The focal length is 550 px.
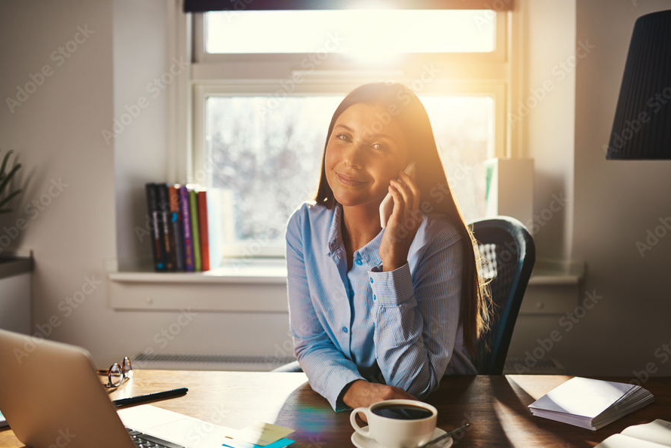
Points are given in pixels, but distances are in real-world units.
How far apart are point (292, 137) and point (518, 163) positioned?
3.28 ft

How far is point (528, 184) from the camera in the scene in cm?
212

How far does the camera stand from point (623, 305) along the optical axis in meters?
2.13

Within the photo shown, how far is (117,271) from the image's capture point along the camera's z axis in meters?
2.25

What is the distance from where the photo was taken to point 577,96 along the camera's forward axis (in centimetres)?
209

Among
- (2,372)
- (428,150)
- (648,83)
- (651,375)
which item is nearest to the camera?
(2,372)

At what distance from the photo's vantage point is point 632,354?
7.02 ft

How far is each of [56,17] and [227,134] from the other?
82cm

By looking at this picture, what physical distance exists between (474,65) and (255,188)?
112 cm

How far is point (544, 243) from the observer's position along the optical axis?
226 centimetres

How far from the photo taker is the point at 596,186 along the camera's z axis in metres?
2.10

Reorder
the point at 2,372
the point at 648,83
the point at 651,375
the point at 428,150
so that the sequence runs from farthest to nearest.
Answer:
the point at 651,375 → the point at 648,83 → the point at 428,150 → the point at 2,372

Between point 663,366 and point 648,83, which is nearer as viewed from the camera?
point 648,83

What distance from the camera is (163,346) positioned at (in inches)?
89.6

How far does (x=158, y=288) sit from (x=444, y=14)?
1710 millimetres

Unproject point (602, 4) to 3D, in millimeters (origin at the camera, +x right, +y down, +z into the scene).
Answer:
(1019, -838, 2086)

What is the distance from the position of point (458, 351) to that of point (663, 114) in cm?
92

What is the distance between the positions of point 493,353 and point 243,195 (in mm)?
1476

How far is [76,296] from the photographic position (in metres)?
2.28

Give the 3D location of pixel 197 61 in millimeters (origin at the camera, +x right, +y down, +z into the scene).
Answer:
(-633, -747, 2544)

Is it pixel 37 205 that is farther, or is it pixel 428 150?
pixel 37 205

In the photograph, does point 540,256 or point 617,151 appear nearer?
point 617,151

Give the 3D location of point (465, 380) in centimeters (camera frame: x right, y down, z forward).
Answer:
(27, 33, 114)
